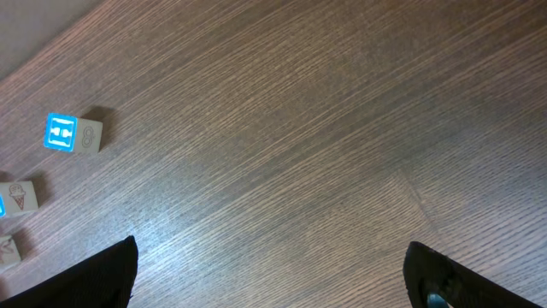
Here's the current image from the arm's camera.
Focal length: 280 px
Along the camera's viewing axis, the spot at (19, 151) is 0.281 m out.
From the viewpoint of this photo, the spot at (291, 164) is 0.237 m away.
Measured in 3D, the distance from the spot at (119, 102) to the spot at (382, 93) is 0.241 m.
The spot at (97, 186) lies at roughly 0.265 m from the camera.
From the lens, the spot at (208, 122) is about 0.250 m away.
